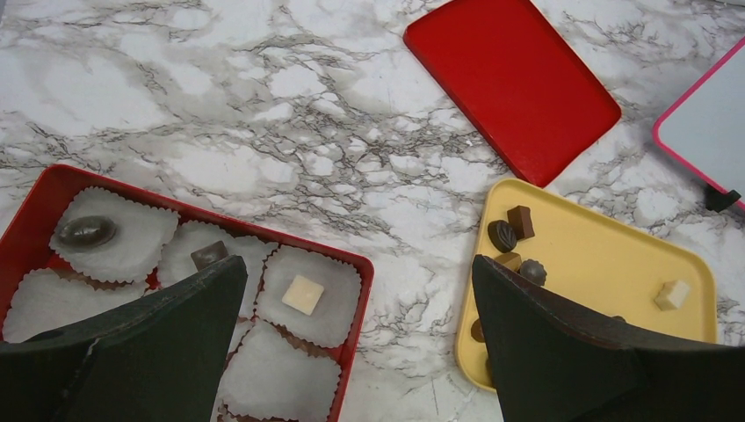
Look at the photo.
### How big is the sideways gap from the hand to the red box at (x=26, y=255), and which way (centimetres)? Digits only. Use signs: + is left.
+24.4

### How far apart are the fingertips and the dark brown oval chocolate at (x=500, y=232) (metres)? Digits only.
0.277

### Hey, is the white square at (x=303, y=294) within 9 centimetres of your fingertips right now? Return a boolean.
false

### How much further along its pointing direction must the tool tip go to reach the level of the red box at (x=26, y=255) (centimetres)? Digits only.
7.3

